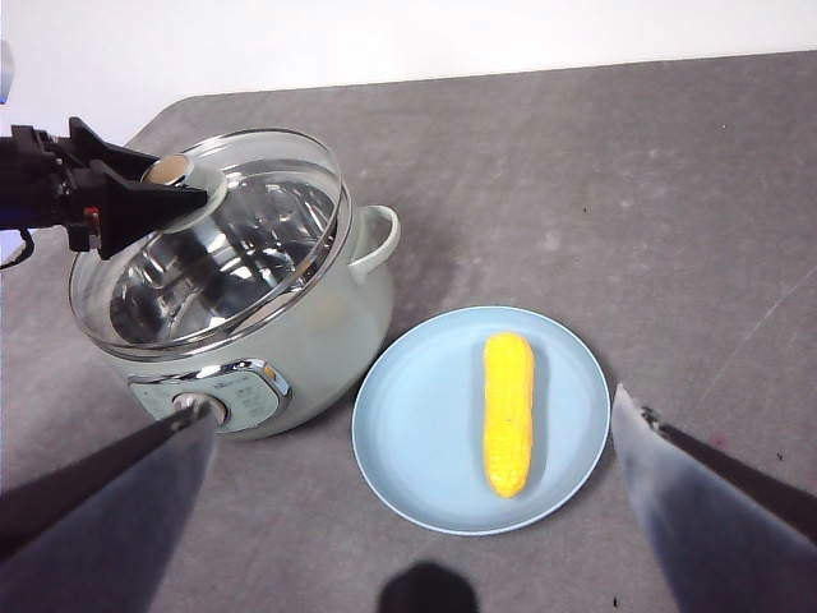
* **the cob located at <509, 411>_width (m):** 0.034
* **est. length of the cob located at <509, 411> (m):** 0.128
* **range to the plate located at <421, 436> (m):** 0.456
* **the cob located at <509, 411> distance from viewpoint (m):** 0.415
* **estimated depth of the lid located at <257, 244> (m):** 0.559
